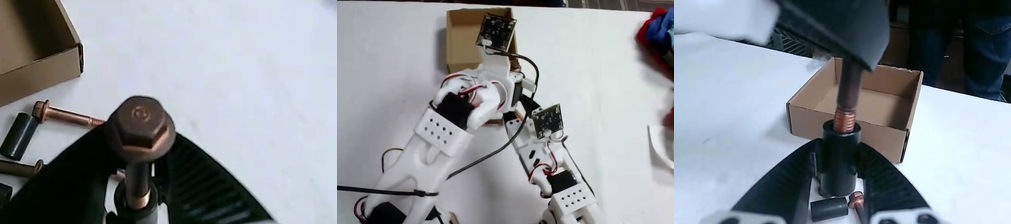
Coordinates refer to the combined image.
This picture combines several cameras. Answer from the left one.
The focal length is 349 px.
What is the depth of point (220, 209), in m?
0.089
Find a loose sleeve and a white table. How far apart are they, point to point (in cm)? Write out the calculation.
Loose sleeve: pixel (18, 135), depth: about 27.3 cm
White table: pixel (231, 15), depth: about 38.5 cm
Difference across the image: about 22.1 cm
Depth difference = 38.5 - 27.3 = 11.2 cm
Total distance = sqrt(difference across the image^2 + depth difference^2) = sqrt(22.1^2 + 11.2^2) = 24.8 cm
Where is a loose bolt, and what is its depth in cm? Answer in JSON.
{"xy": [66, 115], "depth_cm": 29.4}
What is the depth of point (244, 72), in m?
0.353
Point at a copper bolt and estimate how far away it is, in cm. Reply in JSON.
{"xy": [140, 124], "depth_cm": 10.7}
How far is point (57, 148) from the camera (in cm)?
28.7
